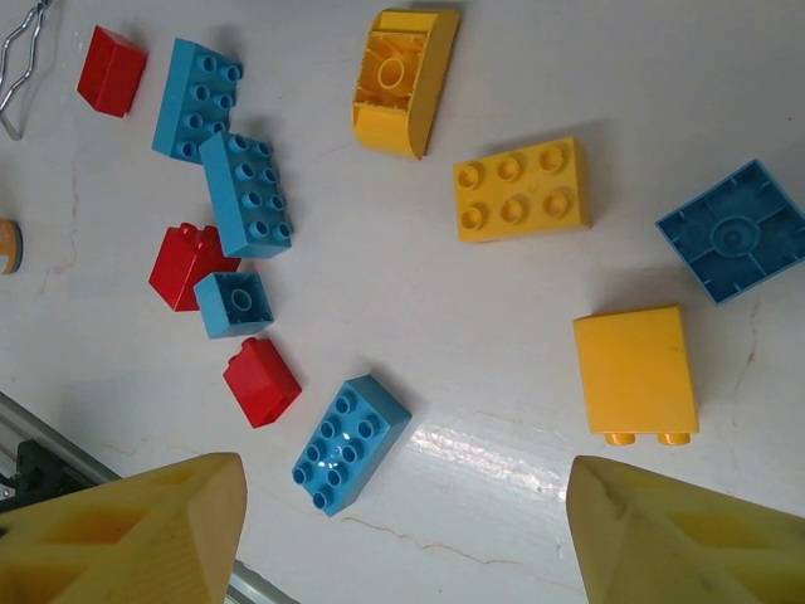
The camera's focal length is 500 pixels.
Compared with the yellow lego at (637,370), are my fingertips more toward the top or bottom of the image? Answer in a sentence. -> The fingertips are nearer the bottom of the image than the yellow lego at (637,370).
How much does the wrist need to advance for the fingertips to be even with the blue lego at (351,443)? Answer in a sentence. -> The approach depth from the fingertips to the blue lego at (351,443) is about 10.6 cm.
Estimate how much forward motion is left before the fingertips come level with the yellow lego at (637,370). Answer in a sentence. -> In the pointing direction, the distance still to close between the jaws and the yellow lego at (637,370) is 6.0 cm.
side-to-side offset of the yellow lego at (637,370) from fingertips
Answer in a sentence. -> Centering the tool tip on the yellow lego at (637,370) calls for a sideways translation of 7.2 cm right.
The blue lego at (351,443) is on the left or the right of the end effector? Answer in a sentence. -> Relative to the gripper, the blue lego at (351,443) is on the left.
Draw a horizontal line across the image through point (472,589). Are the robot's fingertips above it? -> Yes.
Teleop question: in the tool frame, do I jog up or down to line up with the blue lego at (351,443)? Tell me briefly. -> Move the gripper down.
